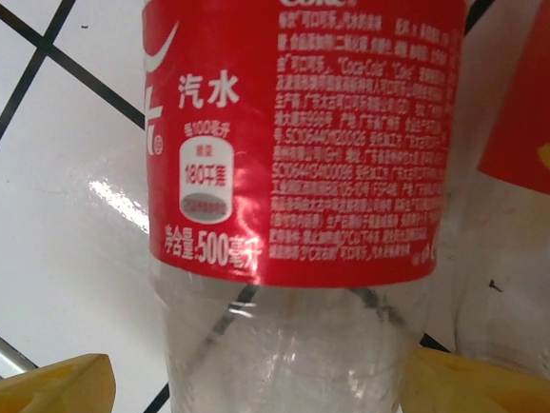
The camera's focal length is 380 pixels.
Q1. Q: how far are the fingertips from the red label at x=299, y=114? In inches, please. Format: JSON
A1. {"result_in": 2.5}

